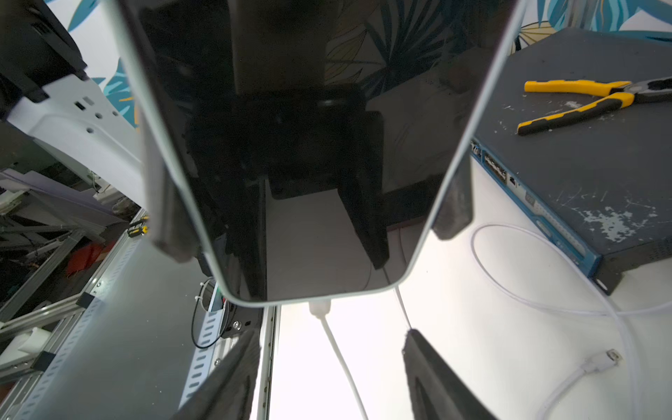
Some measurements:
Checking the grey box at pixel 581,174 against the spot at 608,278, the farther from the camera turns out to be the grey box at pixel 581,174.
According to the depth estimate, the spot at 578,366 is two hundred eighteen millimetres from the camera.
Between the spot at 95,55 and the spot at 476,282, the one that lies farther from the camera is the spot at 95,55.
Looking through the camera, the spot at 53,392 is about four hundred thirty-six millimetres away.
